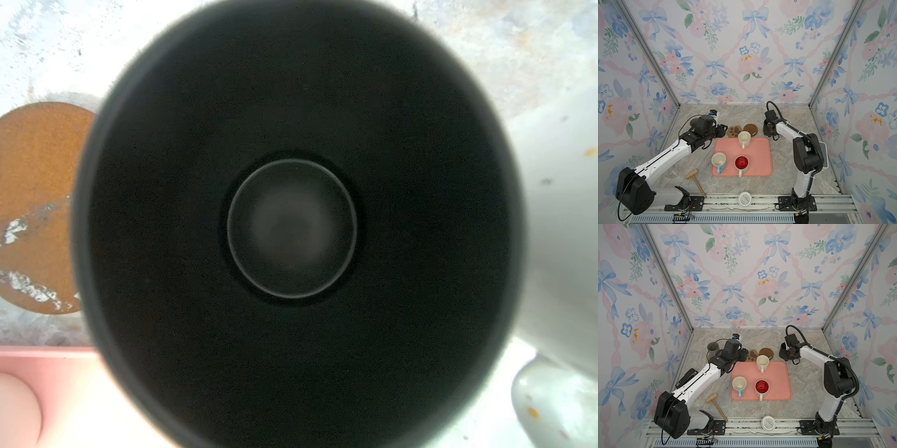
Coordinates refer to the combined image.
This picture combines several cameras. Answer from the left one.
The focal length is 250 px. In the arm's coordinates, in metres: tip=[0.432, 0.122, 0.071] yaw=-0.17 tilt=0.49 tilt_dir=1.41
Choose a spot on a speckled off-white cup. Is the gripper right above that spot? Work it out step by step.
Speckled off-white cup: at (588, 232)
Going straight down, the gripper lands at: (293, 316)
Gap right in the image ≈ 0.062 m
Gap up in the image ≈ 0.048 m
Image right, in the arm's axes = (cos(yaw), sin(yaw)) = (cos(-0.17), sin(-0.17)) = (0.986, -0.169)
Image up, in the arm's axes = (-sin(yaw), cos(yaw)) = (0.169, 0.986)
Move = gap right × image right + gap up × image up = 0.062 × (0.986, -0.169) + 0.048 × (0.169, 0.986) = (0.069, 0.037) m
New position = tip + move = (0.432, 0.122) + (0.069, 0.037) = (0.501, 0.159) m
Length of the move = √(0.069² + 0.037²) = 0.078 m
Lined up (within 0.02 m)? 0.078 ≥ 0.02, so no
